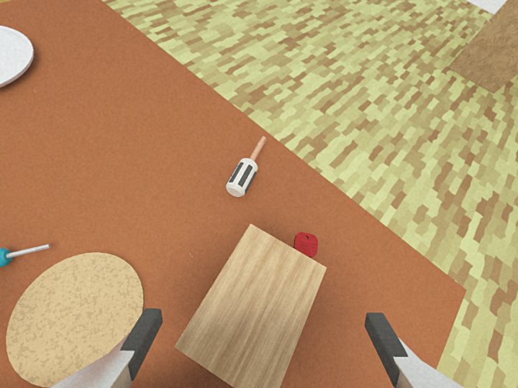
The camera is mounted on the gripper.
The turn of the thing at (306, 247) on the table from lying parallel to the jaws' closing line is 81°.
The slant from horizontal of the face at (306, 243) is 0°.
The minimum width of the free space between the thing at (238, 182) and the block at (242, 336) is 61 mm.
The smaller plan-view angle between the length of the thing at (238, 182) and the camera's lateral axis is 67°.
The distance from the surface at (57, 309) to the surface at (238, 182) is 195 mm.
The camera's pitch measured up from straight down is 28°.
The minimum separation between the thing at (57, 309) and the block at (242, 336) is 47 mm.
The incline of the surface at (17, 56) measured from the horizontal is 0°.
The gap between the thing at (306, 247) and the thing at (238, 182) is 73 mm.
